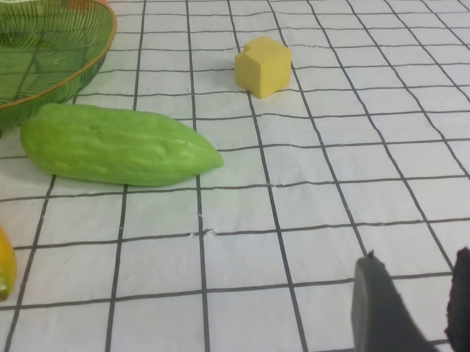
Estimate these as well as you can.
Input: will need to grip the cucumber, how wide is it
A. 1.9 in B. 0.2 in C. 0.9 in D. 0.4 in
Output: A. 1.9 in
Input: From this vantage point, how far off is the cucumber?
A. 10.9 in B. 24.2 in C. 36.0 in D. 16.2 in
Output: A. 10.9 in
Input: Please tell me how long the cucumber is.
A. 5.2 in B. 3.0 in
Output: A. 5.2 in
